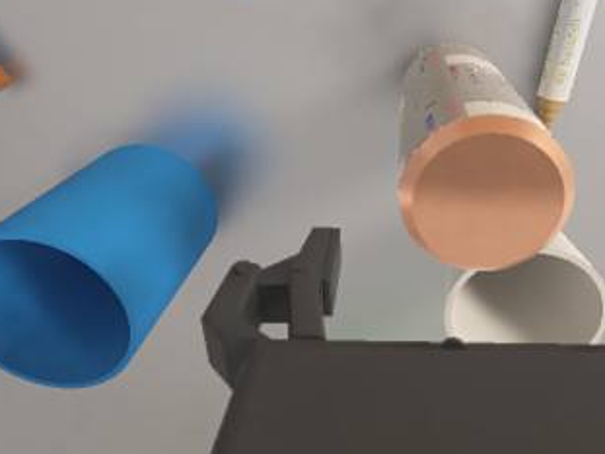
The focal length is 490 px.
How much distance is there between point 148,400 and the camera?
41.6cm

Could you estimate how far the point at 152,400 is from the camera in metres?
0.41

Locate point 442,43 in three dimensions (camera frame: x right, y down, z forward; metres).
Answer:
(0.074, -0.096, 0.241)

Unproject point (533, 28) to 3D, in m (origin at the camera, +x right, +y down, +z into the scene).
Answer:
(0.119, -0.101, 0.228)

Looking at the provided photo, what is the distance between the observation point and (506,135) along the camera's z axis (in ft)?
0.42

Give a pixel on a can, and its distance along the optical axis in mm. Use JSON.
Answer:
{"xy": [477, 164], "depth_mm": 134}

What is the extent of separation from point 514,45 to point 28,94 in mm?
275

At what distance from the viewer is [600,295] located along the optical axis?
200mm

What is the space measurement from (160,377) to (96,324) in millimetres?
122

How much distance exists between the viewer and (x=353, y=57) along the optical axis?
0.834ft

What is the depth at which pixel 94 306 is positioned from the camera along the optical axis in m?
0.30

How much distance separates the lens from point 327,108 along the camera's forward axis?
0.27 meters

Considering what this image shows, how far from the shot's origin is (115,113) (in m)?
0.30

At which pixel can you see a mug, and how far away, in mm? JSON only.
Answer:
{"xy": [57, 297], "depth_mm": 297}

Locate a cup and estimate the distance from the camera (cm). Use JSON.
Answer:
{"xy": [530, 301], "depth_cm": 25.5}

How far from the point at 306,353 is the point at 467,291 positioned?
19.0 centimetres
